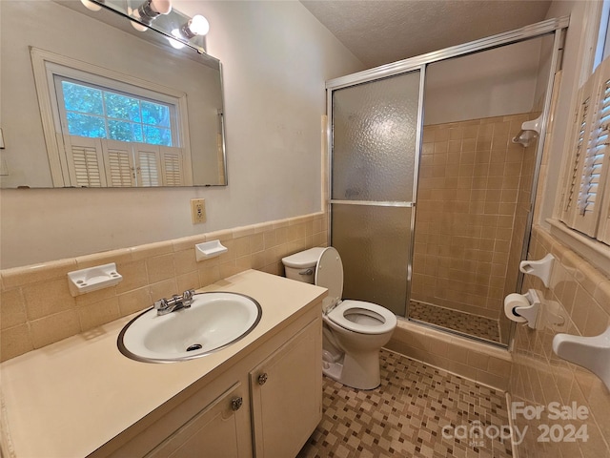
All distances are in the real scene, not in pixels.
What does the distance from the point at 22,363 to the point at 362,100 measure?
2202 millimetres

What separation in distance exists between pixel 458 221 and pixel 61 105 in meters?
2.75

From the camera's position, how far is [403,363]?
184 centimetres

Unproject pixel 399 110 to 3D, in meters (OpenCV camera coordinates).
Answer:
(0.67, -0.84, 1.76)

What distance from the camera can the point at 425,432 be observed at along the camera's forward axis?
131 cm

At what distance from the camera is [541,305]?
996 mm

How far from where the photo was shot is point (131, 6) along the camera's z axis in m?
0.91

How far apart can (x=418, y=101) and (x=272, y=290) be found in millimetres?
1547

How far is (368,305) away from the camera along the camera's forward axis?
179 centimetres

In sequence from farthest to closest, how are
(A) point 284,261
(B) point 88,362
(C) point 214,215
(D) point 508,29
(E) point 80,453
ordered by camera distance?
(D) point 508,29 > (A) point 284,261 > (C) point 214,215 > (B) point 88,362 > (E) point 80,453

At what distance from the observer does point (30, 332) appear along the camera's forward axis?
750 millimetres

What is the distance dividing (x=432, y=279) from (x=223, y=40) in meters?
2.61

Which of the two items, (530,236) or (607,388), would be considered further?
(530,236)

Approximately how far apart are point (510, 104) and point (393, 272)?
5.58 ft

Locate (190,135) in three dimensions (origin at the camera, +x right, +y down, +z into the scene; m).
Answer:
(-0.52, -0.42, 1.12)

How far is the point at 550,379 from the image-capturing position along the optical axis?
81cm

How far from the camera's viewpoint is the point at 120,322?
91cm

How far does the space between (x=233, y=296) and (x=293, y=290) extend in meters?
0.26

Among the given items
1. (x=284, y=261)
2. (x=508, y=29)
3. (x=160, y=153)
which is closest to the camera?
(x=160, y=153)

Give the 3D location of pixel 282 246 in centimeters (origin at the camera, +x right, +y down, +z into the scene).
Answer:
(-15, 12, 165)

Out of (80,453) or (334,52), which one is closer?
(80,453)

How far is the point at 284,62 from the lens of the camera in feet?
5.17
